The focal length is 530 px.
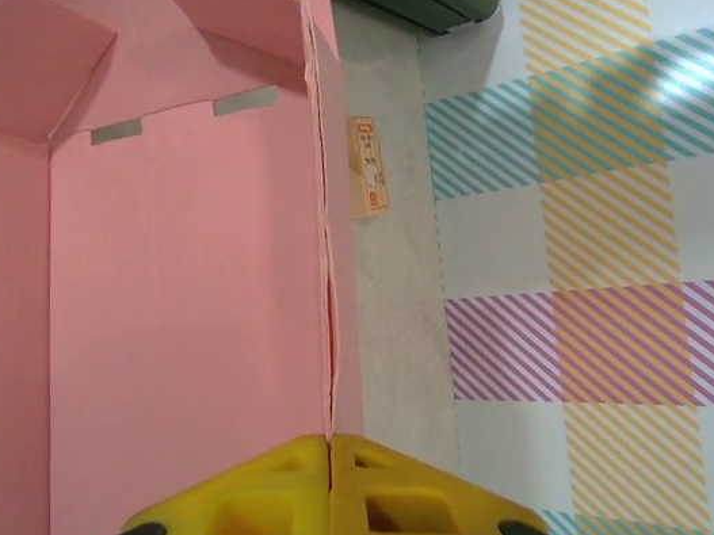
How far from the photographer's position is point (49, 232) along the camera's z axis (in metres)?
0.166

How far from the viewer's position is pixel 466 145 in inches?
17.91

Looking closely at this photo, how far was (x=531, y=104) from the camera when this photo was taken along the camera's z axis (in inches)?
16.91

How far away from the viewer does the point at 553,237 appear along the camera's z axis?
42.4cm

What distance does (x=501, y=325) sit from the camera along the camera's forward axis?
44.3 centimetres

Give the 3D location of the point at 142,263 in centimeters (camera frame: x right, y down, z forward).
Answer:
(-6.4, -0.1, 15.5)

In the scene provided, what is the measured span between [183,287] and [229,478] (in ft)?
0.284

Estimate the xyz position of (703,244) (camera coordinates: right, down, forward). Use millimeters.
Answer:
(236, -16, 376)

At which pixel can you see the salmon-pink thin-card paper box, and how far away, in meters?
[178,305], 0.151 meters

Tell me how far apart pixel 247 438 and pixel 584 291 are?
0.340 m

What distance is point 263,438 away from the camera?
13.9 centimetres

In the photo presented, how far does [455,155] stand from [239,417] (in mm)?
364

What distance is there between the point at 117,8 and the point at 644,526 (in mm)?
455

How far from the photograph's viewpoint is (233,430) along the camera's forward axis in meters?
0.143

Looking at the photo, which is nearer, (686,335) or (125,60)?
(125,60)

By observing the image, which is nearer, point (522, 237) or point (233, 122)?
point (233, 122)

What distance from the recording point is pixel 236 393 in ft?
0.469

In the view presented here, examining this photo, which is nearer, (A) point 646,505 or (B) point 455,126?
(A) point 646,505
